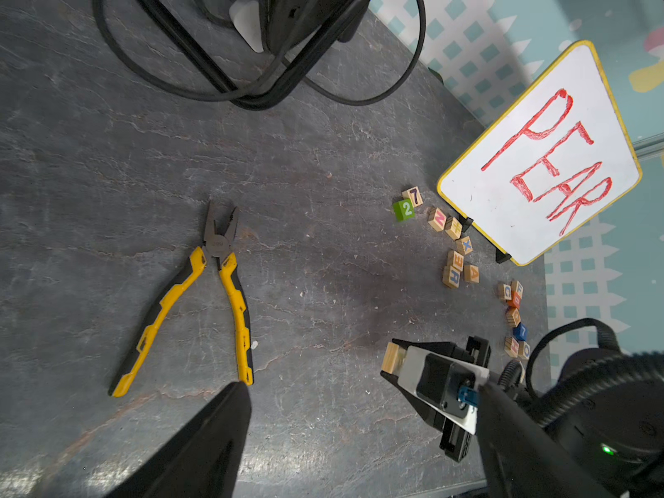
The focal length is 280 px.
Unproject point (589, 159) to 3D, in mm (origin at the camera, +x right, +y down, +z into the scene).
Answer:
(466, -152, 452)

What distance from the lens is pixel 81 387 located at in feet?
0.782

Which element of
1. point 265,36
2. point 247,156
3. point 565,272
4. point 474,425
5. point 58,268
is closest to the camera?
point 474,425

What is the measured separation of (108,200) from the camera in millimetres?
263

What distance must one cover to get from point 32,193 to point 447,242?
527 mm

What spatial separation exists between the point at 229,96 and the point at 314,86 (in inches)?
5.29

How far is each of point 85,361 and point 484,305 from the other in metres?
0.595

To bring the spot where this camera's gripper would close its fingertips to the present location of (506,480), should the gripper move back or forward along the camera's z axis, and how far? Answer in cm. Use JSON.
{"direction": "back", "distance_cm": 2.3}

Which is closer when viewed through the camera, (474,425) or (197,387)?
(474,425)

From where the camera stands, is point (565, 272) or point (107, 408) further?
point (565, 272)

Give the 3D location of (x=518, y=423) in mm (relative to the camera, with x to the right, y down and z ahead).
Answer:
(50, 44, 70)

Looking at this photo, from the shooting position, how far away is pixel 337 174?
1.302 ft

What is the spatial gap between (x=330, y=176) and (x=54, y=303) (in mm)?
293

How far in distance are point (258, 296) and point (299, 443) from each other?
15.9cm

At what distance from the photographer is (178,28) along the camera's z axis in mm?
300

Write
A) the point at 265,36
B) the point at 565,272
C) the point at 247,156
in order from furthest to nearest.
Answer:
the point at 565,272 → the point at 247,156 → the point at 265,36

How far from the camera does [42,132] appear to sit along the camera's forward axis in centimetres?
24.7

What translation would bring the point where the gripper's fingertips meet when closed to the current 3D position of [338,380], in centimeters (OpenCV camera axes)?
(0.0, 10.5, 25.6)

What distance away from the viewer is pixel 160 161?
28.7 cm

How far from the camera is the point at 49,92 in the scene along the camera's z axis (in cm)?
25.3

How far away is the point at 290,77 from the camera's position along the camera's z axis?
305 millimetres

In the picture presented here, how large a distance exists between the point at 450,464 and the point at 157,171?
54.7cm

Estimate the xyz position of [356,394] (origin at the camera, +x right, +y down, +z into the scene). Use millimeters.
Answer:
(33, 175, 361)

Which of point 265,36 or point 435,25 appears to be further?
point 435,25

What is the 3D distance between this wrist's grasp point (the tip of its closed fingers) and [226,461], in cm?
4.2

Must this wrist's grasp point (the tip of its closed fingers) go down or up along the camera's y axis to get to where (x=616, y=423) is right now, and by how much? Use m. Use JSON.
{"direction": "down", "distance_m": 0.050}

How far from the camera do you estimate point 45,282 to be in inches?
9.32
